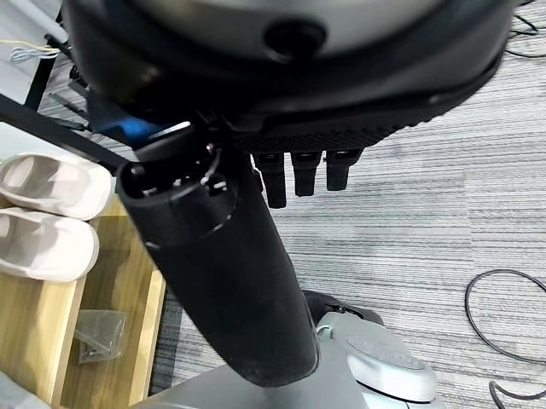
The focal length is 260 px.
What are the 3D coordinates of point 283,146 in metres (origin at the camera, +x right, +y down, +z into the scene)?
(0.003, -0.018, 0.068)

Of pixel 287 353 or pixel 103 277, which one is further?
pixel 103 277

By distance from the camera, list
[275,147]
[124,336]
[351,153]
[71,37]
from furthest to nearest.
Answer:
[124,336], [351,153], [275,147], [71,37]

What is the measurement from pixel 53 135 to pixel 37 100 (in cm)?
98.2

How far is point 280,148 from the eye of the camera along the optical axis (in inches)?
2.71

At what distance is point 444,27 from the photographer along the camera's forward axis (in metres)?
0.039

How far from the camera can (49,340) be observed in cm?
37.4

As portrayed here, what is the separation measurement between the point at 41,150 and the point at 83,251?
0.626ft

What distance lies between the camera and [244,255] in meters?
0.062

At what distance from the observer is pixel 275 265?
71 mm

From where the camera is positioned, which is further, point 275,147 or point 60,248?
point 60,248

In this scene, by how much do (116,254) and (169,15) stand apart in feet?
2.304

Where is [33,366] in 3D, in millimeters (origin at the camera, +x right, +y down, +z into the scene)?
(-349, 225, 367)

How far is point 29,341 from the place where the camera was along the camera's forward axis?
38.4 centimetres

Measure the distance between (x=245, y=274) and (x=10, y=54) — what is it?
1.420m

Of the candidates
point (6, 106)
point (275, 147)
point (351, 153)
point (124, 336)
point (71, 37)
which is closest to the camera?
point (71, 37)

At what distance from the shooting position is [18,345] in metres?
0.389

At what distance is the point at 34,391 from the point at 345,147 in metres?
0.527

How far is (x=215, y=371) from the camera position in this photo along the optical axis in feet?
0.373

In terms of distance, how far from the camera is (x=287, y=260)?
0.255ft

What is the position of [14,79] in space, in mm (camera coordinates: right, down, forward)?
(-972, -499, 941)

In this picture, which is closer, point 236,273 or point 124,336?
point 236,273

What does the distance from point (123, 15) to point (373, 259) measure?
578 millimetres
